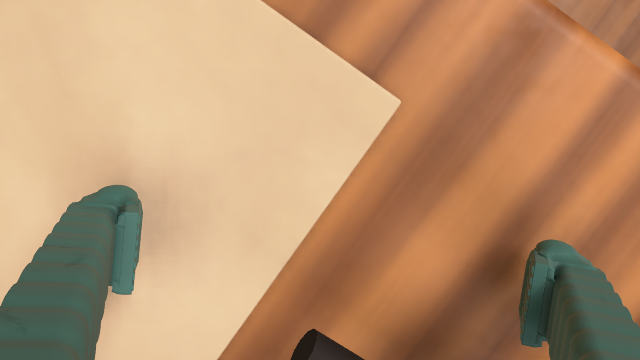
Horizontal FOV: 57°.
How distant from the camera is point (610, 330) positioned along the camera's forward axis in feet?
0.599

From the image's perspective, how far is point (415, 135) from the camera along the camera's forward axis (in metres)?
0.314

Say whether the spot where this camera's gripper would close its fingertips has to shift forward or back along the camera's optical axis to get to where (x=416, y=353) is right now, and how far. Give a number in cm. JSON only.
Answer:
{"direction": "forward", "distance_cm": 2.6}

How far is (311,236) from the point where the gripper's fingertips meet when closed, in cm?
2.5

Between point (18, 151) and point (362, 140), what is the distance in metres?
0.185

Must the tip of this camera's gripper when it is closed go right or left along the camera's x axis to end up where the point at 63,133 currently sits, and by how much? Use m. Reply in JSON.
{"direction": "left", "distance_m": 0.143}

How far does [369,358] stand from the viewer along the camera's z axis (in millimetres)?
327

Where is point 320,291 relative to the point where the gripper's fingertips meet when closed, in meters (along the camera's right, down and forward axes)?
(-0.005, 0.022, 0.024)

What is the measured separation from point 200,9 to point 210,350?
184 millimetres

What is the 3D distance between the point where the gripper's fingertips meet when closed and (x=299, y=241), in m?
0.025

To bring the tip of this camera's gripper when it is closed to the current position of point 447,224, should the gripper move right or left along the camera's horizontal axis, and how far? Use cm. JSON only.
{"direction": "right", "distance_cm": 6.3}

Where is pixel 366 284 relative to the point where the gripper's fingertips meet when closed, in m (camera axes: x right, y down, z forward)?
(0.020, 0.018, 0.023)

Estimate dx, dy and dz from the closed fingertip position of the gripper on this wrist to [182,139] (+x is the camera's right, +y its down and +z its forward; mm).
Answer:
(-79, -61, 13)

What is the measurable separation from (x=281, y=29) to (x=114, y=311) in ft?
0.584

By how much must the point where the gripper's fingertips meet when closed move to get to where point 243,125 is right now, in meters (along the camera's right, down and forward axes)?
(-0.046, -0.068, 0.011)

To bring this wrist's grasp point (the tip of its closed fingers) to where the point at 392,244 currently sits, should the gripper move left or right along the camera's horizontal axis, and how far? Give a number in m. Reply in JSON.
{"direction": "right", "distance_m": 0.034}

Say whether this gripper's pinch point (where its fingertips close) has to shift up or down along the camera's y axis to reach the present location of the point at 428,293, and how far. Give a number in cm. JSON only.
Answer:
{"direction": "down", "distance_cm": 2.3}

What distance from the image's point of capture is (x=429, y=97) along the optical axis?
0.312 meters

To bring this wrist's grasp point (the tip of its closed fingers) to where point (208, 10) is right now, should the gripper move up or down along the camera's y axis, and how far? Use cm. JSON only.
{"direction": "up", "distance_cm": 12.8}

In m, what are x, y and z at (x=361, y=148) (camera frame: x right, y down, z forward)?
(0.022, -0.017, 0.311)
